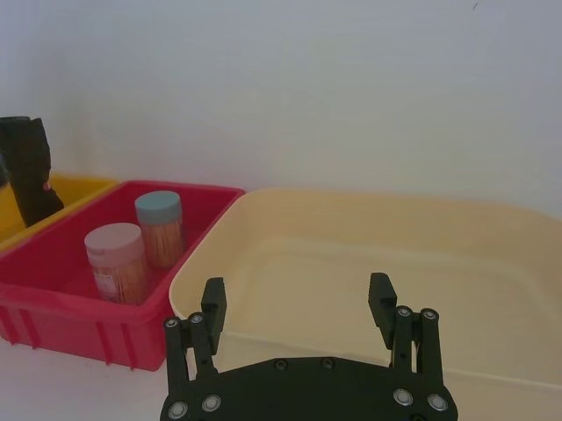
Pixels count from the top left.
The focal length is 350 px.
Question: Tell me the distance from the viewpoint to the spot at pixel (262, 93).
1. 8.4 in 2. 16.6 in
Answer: 2

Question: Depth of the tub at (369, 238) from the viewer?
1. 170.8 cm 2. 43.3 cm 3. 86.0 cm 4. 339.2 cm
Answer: 2

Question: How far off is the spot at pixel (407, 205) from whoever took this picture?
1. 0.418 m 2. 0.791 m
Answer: 1

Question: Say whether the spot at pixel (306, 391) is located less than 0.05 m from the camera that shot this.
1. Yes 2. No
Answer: 2

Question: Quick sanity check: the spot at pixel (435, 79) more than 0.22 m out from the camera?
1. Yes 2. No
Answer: 1

